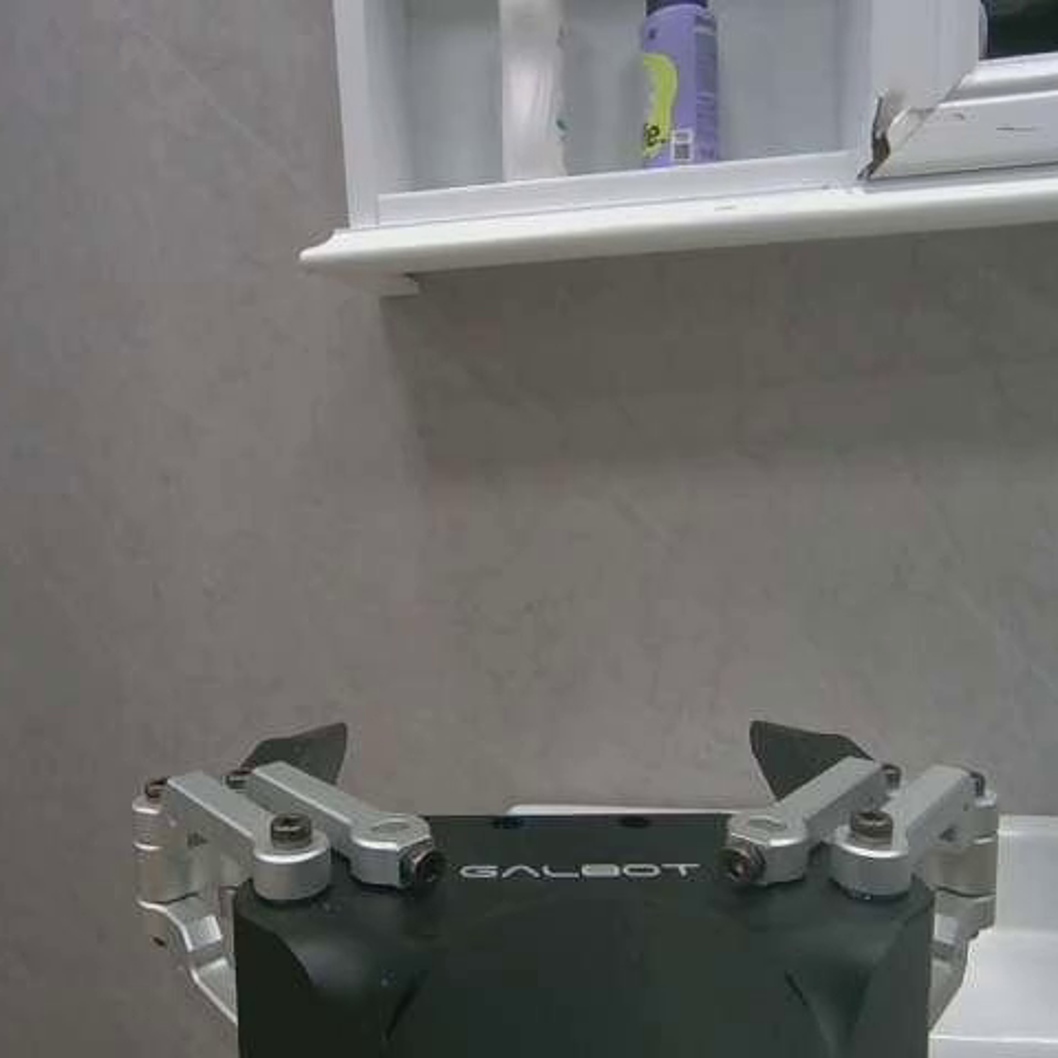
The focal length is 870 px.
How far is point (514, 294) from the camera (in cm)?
56.2
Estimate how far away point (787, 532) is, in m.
0.557
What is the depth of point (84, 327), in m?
0.620
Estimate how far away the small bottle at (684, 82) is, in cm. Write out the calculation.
Physical span ≈ 4.0 cm
Edge pixels: (647, 83), (717, 82)
Span in the image = √((717 − 647)² + (83 − 82)²) = 70 px
Distance = focal length × physical span ÷ span in the image = 870 × 4.0 ÷ 70 = 49.7 cm
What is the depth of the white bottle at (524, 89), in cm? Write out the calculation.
Physical span ≈ 3.3 cm
Edge pixels: (500, 90), (560, 89)
Span in the image = √((560 − 500)² + (90 − 89)²) = 60 px
Distance = focal length × physical span ÷ span in the image = 870 × 3.3 ÷ 60 = 47.9 cm
